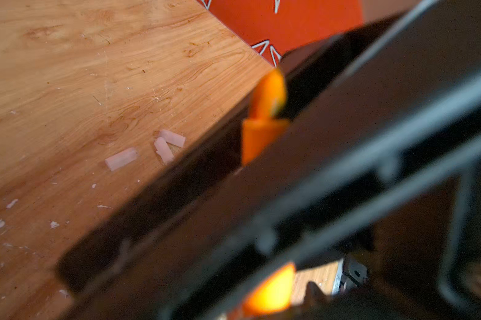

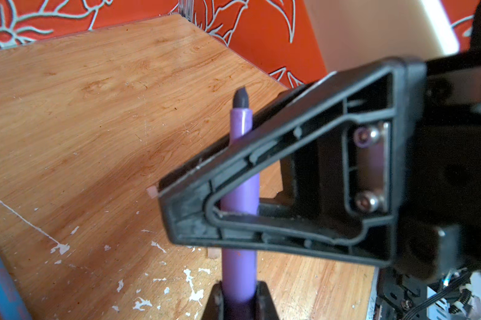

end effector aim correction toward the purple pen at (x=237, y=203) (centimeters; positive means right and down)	[+0.1, -4.5]
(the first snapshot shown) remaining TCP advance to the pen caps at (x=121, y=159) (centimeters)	17.4
